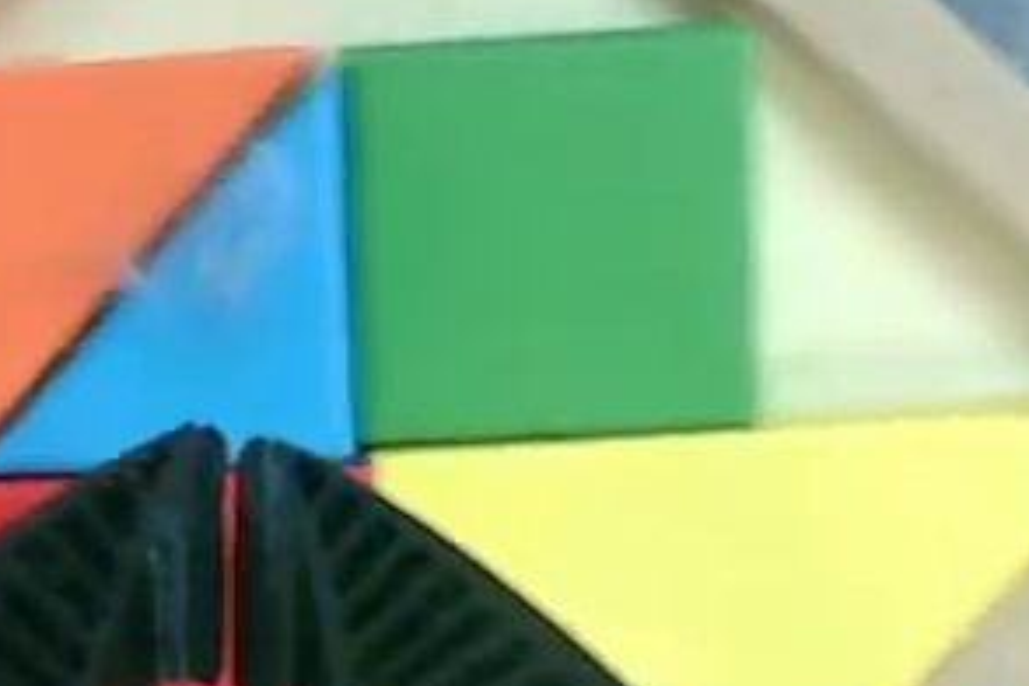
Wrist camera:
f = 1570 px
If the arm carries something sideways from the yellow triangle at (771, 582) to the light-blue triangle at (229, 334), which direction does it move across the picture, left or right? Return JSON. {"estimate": "left"}
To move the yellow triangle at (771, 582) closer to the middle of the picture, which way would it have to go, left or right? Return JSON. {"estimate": "left"}
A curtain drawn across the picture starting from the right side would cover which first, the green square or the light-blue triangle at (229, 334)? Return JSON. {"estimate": "the green square"}
